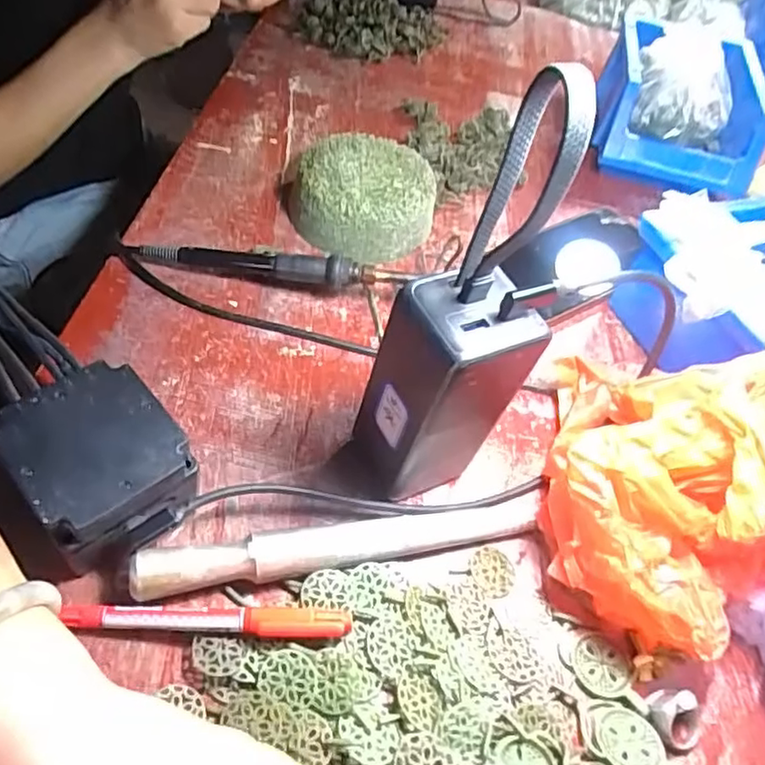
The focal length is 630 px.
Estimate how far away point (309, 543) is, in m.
0.310
